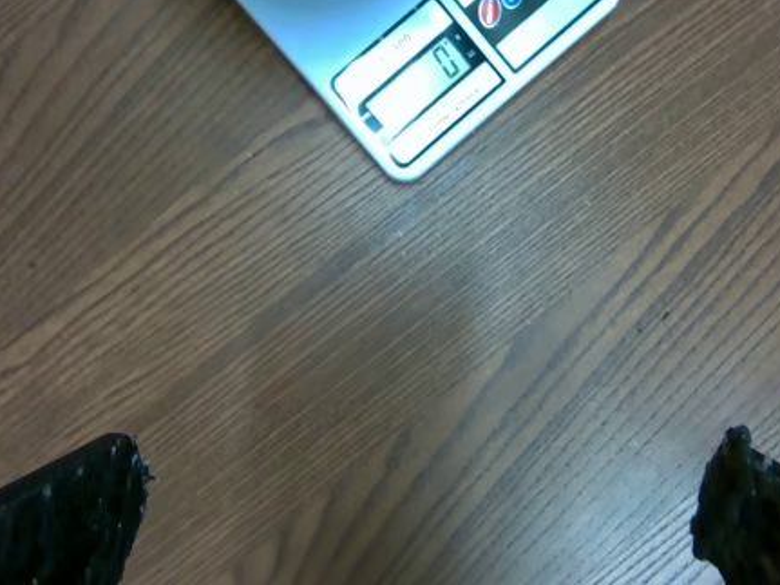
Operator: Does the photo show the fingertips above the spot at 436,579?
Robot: Yes.
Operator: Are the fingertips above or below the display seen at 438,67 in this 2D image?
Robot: The fingertips appear below the display seen at 438,67 in the 2D image.
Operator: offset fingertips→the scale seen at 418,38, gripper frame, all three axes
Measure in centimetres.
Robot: Approximately 0.6 centimeters left, 4.3 centimeters up and 23.2 centimeters forward.
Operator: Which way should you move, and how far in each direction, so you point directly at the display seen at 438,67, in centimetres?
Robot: The offset is 0.4 centimeters right and 3.0 centimeters up.
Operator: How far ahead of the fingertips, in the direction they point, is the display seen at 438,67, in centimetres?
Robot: Still 22.8 centimeters.
